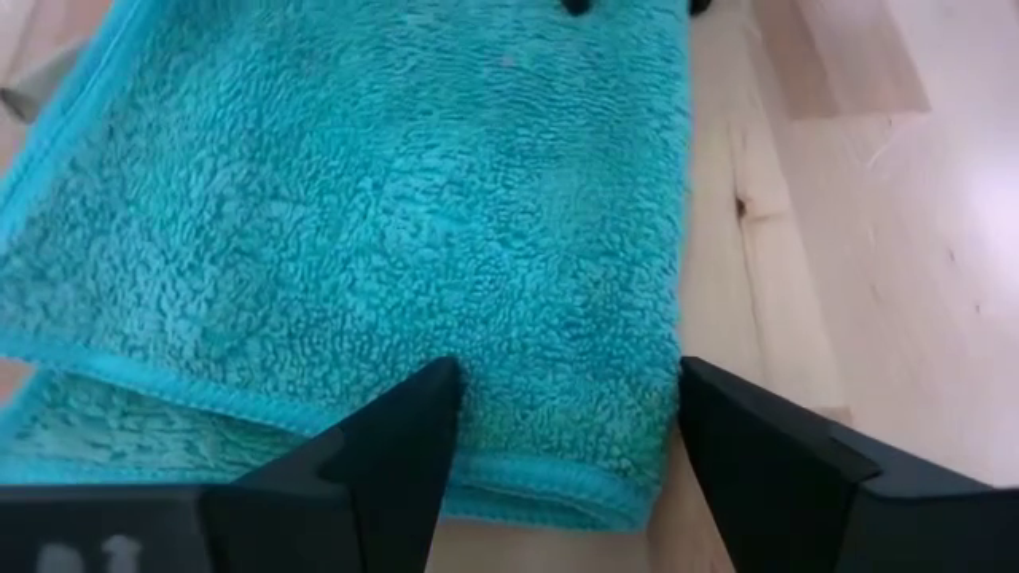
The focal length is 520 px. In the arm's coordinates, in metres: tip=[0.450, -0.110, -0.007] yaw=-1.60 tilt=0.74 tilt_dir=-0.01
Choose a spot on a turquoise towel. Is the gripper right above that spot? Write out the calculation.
Turquoise towel: pixel (341, 190)
Going straight down, the gripper lands at: (561, 381)
Gap right in the image ≈ -0.051 m
Gap up in the image ≈ 0.047 m
Image right, in the arm's axes = (cos(yaw), sin(yaw)) = (cos(-1.60), sin(-1.60)) = (-0.029, -1.000)
Image up, in the arm's axes = (-sin(yaw), cos(yaw)) = (1.000, -0.029)
Move = gap right × image right + gap up × image up = -0.051 × (-0.029, -1.000) + 0.047 × (1.000, -0.029) = (0.048, 0.050) m
Target = tip + move = (0.450, -0.110) + (0.048, 0.050) = (0.498, -0.060) m
Length of the move = √(0.048² + 0.050²) = 0.069 m
Lined up (within 0.02 m)? 0.069 ≥ 0.02, so no
